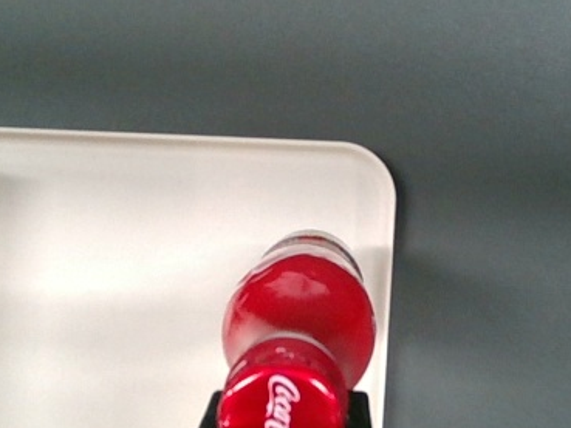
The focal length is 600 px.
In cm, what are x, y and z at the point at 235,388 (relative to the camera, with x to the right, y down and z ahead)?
(-1.0, 3.6, 12.3)

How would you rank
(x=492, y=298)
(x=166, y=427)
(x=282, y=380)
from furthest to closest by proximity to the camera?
(x=166, y=427)
(x=492, y=298)
(x=282, y=380)

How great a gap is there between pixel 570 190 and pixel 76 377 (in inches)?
12.99

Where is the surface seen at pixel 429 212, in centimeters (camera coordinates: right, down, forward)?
(8.8, -0.1, 36.1)

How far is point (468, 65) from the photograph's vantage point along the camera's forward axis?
0.36 metres

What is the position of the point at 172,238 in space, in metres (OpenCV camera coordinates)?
(-0.071, 0.016, 0.382)

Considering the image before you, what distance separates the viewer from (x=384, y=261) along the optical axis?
36.2 cm

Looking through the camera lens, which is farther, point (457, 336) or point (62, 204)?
point (62, 204)

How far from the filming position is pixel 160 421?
37.9 centimetres

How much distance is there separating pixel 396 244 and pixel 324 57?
0.12 metres

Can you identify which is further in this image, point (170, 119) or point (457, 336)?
point (170, 119)

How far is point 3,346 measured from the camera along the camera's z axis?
39.6cm

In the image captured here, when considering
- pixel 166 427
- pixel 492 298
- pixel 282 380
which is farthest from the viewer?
pixel 166 427

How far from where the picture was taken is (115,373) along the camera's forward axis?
1.261ft

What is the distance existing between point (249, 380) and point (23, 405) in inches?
12.86

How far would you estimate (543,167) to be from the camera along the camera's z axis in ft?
1.16

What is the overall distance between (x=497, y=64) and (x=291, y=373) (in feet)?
0.97

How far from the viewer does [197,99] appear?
15.09 inches

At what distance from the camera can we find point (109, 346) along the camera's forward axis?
0.39m

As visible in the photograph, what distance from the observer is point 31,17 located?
15.77 inches

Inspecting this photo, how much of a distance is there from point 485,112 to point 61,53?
27.4 cm

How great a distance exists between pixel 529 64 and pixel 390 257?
5.73 inches
